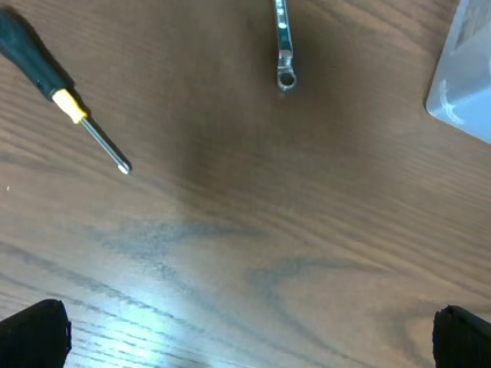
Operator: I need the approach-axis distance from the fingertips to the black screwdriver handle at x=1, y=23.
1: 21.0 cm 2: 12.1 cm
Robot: 1
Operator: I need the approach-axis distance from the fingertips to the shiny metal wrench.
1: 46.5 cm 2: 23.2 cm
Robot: 2
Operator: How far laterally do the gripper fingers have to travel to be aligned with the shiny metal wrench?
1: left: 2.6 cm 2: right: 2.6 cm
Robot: 2
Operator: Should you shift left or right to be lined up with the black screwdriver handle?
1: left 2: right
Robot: 1
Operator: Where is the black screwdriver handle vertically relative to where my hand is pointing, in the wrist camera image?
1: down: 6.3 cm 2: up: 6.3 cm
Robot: 2
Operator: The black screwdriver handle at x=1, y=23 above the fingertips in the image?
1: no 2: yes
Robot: 2
